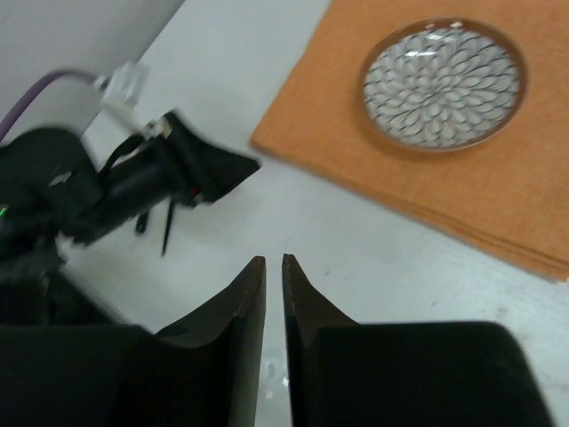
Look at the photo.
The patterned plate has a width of eight inches.
